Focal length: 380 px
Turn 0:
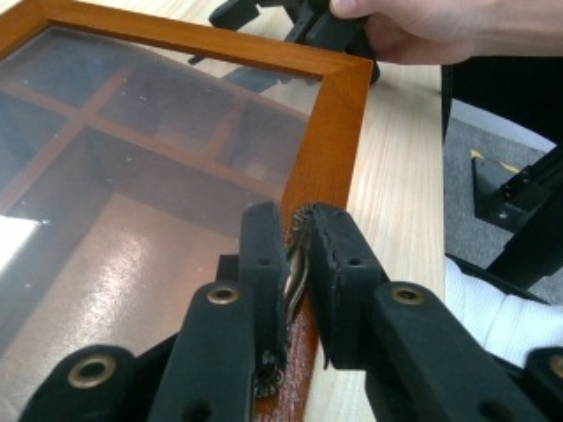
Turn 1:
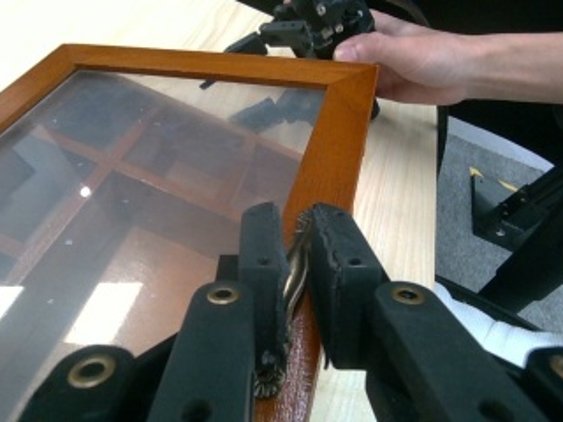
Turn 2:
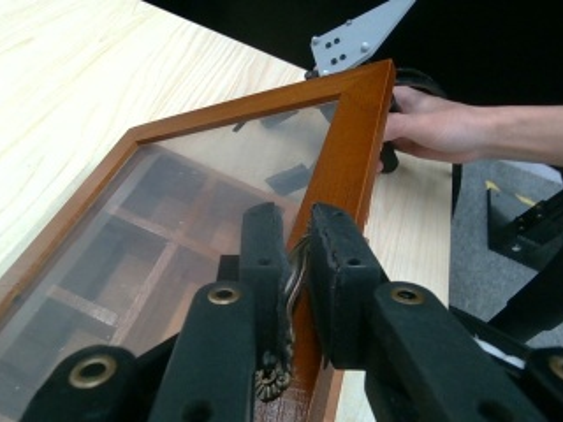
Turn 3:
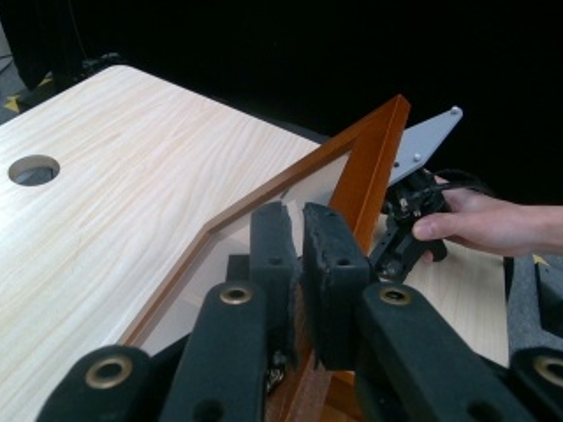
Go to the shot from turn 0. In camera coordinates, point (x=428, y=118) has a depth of 36.8 centimetres.
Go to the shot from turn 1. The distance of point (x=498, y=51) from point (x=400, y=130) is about 11.4 centimetres.
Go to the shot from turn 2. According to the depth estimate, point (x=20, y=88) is 35.2 centimetres from the camera.
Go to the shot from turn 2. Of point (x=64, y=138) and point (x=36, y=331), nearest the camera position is point (x=36, y=331).
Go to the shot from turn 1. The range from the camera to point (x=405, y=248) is 31.0 centimetres.
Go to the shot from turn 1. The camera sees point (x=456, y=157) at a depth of 172.5 centimetres.
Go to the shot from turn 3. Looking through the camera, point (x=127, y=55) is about 111.2 centimetres away.
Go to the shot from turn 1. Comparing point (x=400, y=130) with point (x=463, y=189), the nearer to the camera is point (x=400, y=130).
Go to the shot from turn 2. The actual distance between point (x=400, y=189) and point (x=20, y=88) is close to 39.9 centimetres.
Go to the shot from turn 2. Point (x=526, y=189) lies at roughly 176.7 centimetres from the camera.
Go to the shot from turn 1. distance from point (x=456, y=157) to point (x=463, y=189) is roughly 18.9 centimetres
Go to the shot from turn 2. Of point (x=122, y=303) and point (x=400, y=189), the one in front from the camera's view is point (x=122, y=303).
